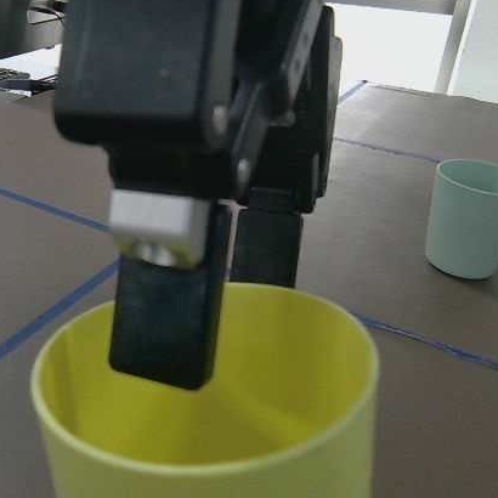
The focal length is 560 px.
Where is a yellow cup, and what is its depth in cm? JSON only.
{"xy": [281, 424], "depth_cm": 15.0}
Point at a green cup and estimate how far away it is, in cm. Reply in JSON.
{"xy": [482, 201], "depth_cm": 43.1}
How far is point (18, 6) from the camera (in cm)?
95.7
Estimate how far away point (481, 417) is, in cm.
33.4
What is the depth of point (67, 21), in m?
0.10
